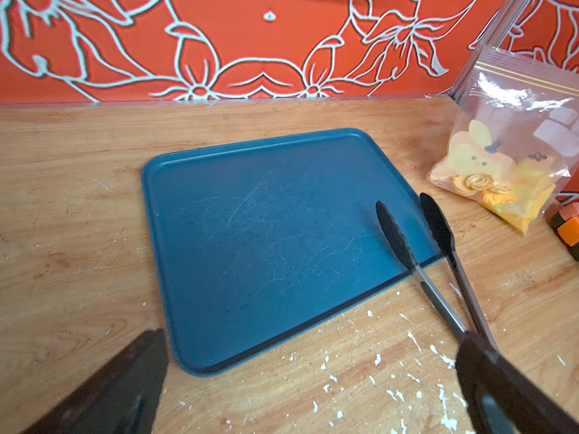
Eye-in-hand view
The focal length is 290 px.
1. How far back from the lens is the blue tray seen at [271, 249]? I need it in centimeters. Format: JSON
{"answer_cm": 35.0}
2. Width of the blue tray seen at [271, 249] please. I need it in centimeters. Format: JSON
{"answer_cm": 37.0}
